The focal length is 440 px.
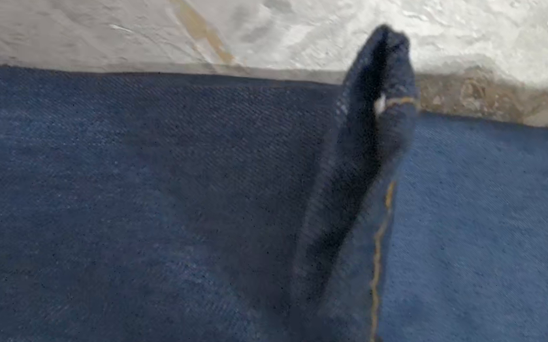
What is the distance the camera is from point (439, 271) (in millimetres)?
234

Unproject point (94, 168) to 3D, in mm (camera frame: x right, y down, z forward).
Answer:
(-82, -3, 225)

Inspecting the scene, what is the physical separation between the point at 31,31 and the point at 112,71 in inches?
1.54

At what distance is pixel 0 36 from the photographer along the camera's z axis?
0.22m

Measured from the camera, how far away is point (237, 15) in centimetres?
22.7

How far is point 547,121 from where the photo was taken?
25.1 centimetres

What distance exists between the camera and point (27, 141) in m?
0.22

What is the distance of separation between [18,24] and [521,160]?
263 millimetres

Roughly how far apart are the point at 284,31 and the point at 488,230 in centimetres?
15.1

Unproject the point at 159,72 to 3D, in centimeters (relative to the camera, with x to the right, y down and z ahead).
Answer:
(-5.6, -4.7, 22.7)

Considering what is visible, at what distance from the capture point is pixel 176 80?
0.740 feet

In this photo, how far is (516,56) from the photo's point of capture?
0.24 metres

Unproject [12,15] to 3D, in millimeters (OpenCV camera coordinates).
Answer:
(-121, -70, 222)

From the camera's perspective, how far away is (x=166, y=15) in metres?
0.23

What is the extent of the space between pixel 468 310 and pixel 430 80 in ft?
0.40

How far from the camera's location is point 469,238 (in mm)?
233

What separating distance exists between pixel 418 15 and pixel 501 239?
0.13m
